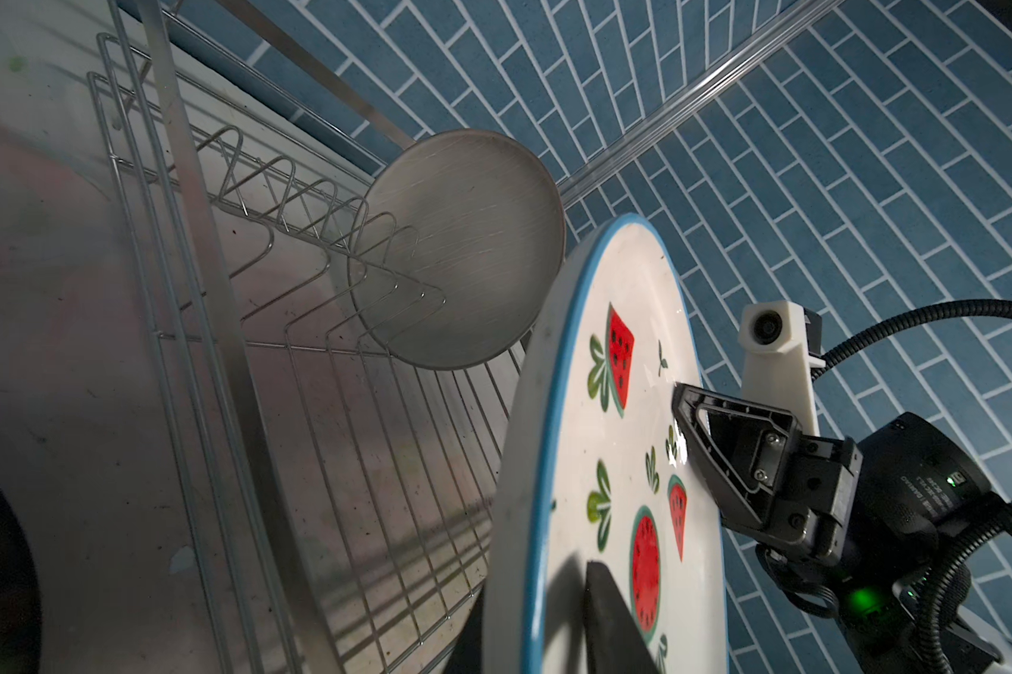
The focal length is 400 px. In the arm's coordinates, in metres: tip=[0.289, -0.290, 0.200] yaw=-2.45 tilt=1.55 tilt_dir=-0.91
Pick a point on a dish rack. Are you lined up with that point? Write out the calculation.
Dish rack: pixel (371, 467)
Where the gripper would land if lowered vertically: (541, 582)
Offset right in the image ≈ 0.037 m (measured in the arm's xy plane; from this camera angle, the point appears left of the landing spot)
Offset up in the image ≈ 0.177 m
Image right, in the arm's axes = (cos(yaw), sin(yaw)) = (cos(-2.45), sin(-2.45)) = (-0.770, -0.638)
Image up, in the arm's axes = (-sin(yaw), cos(yaw)) = (0.638, -0.770)
Move = offset right × image right + offset up × image up = 0.037 × (-0.770, -0.638) + 0.177 × (0.638, -0.770) = (0.084, -0.160) m
Goal = tip + move = (0.289, -0.290) + (0.084, -0.160) = (0.373, -0.450) m
Length of the move = √(0.084² + (-0.160)²) = 0.181 m
Lined up (within 0.02 m)? 0.181 ≥ 0.02, so no
